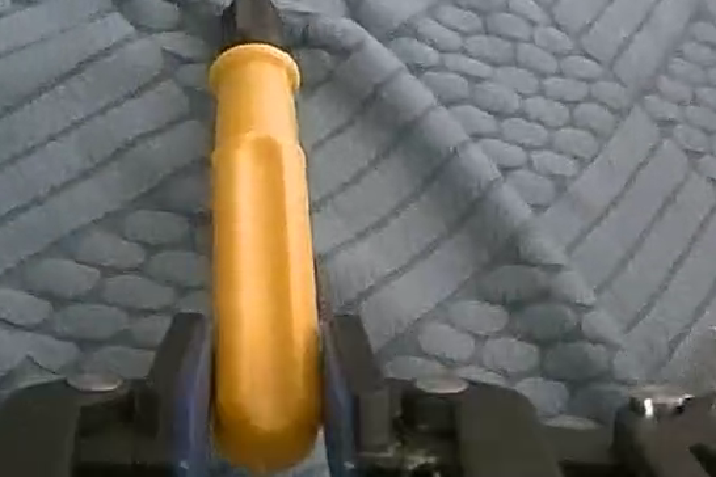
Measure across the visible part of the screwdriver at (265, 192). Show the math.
True size ~ 1.6 cm
Edge pixels: (212, 193), (307, 192)
Apparent size = sqrt((307 - 212)**2 + (193 - 192)**2) = 95 px
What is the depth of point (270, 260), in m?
0.152
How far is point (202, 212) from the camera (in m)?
0.202
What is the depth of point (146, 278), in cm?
18.7
